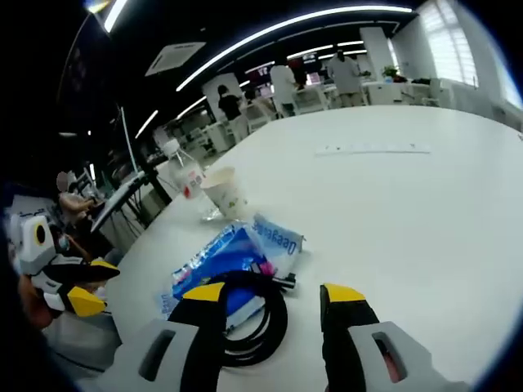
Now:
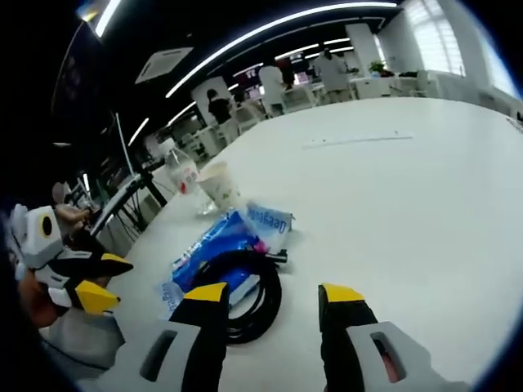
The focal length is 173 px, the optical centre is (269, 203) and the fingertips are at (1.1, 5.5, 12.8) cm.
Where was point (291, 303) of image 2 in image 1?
[298, 329]
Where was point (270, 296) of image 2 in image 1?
[276, 321]
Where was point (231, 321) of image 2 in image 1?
[234, 342]
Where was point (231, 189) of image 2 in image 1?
[238, 198]
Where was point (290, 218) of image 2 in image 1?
[301, 239]
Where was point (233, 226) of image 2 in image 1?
[238, 242]
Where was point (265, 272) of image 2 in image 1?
[270, 295]
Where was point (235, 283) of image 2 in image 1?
[238, 303]
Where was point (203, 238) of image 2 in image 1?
[207, 250]
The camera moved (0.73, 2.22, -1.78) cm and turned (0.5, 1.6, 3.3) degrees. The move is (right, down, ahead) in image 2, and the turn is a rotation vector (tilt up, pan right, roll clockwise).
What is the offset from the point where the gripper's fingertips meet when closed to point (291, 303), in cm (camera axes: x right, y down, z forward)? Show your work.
In image 1: (298, 329)
Lens distortion: too large to triangulate
Depth by eye ≈ 15.1 cm
Right of the camera ≈ 2.2 cm
Down from the camera ≈ 10.0 cm
From the fingertips = (right, down, depth) - fingertips = (2.2, 10.0, 15.1) - (1.1, 5.5, 12.8) = (1.1, 4.5, 2.3) cm
Would the fingertips close on that exact spot? no
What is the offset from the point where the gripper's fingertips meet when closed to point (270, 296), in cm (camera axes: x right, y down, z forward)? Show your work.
In image 1: (276, 321)
Lens distortion: too large to triangulate
Depth by eye ≈ 14.6 cm
Right of the camera ≈ 0.1 cm
Down from the camera ≈ 8.8 cm
From the fingertips = (right, down, depth) - fingertips = (0.1, 8.8, 14.6) - (1.1, 5.5, 12.8) = (-1.0, 3.3, 1.8) cm
Would the fingertips close on that exact spot? no
